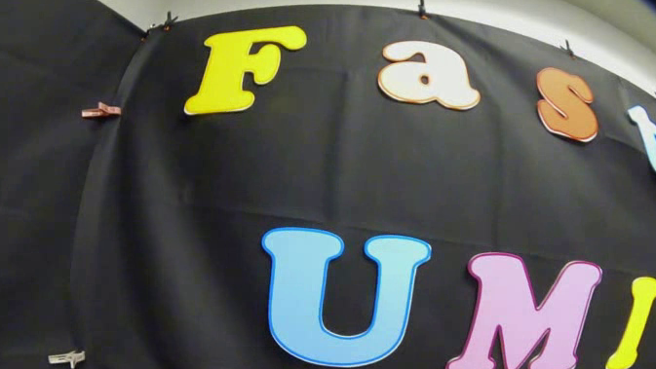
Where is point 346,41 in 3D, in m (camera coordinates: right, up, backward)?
(0.058, 0.435, -0.744)

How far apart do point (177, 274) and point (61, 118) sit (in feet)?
1.818

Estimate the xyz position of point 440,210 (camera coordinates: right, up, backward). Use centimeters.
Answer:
(22.0, -5.0, -58.5)

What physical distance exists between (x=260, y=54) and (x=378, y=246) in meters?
0.622

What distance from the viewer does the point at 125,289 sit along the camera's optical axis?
1.892 feet

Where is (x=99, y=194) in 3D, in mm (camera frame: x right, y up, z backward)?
(-562, 6, -631)

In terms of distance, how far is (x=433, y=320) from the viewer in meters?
0.516

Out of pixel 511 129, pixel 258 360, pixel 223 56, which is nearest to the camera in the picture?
pixel 258 360

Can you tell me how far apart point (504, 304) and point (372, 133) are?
474mm

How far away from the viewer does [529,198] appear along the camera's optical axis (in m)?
0.556

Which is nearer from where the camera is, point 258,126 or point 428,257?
point 428,257

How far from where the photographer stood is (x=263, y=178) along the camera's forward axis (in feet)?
2.103

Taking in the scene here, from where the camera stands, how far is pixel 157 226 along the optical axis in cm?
61.0

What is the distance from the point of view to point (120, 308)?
55.7 cm

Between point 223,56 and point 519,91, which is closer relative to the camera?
point 519,91

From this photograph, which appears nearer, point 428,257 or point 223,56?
point 428,257

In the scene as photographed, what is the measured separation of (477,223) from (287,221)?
381 mm

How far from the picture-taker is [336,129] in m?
0.656

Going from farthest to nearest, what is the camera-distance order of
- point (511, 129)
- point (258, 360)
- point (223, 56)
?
point (223, 56), point (511, 129), point (258, 360)

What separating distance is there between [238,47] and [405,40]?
44.3 centimetres

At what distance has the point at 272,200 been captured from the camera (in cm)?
62.6

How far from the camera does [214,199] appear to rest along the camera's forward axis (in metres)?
0.639

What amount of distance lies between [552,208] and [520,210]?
82mm
